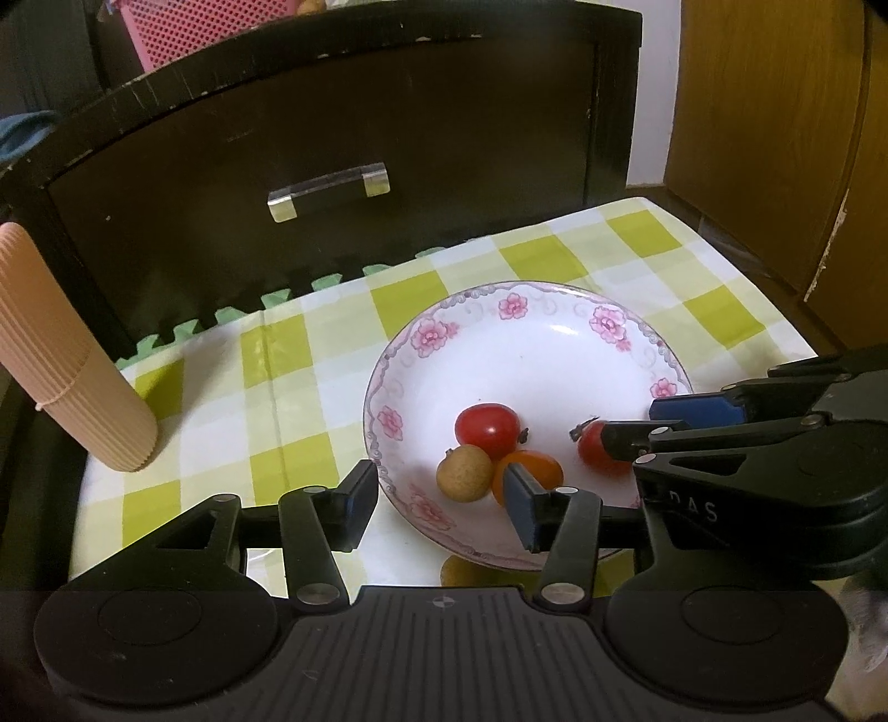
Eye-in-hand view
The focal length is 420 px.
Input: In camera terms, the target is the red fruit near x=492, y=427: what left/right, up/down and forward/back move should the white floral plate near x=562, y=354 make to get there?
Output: 5.2 centimeters left, 3.9 centimeters down, 5.4 centimeters back
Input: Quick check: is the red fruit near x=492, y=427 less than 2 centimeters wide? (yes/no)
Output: no
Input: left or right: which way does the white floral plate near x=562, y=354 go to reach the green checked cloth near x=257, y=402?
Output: left
